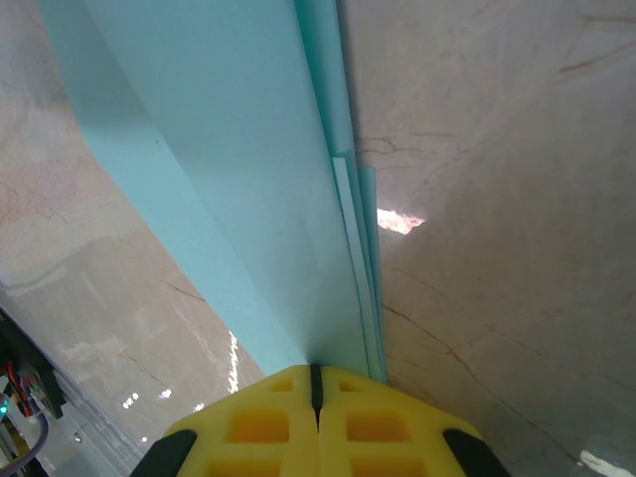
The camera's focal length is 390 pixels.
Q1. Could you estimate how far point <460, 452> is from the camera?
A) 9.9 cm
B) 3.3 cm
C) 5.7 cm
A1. C)

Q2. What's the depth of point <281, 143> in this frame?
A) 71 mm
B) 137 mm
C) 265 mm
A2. A)

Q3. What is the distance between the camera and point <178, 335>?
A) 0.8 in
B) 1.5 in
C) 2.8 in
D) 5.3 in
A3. D)

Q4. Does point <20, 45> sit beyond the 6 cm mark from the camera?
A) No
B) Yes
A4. B)

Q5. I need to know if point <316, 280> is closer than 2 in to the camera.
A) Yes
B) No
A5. B)

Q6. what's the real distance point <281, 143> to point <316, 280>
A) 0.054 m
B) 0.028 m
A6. B)

